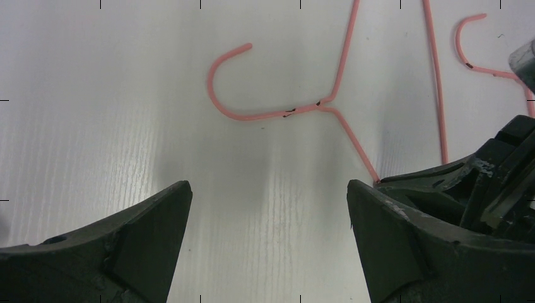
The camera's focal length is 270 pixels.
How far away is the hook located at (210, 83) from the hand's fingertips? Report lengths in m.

0.100

